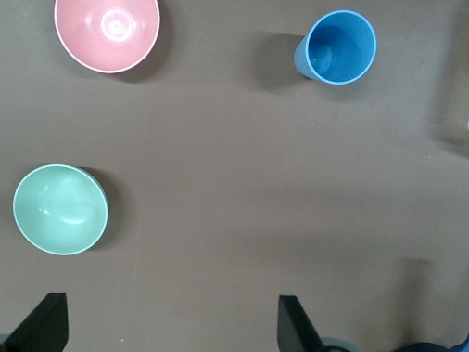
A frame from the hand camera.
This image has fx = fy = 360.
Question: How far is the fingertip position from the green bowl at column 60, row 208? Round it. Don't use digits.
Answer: forty-four centimetres

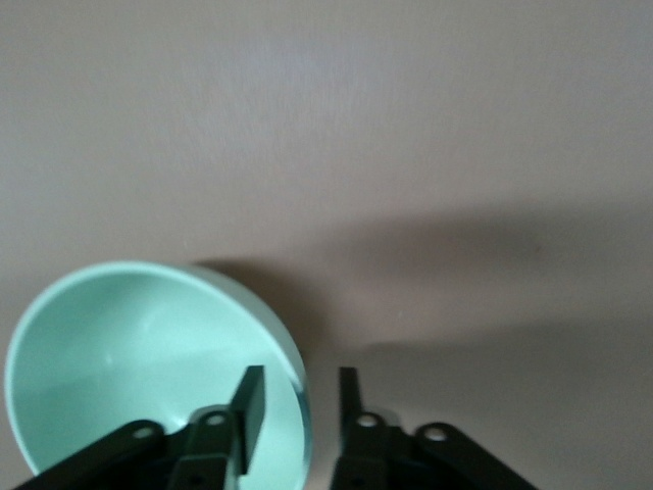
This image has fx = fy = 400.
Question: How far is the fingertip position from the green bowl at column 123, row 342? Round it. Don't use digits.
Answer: eleven centimetres

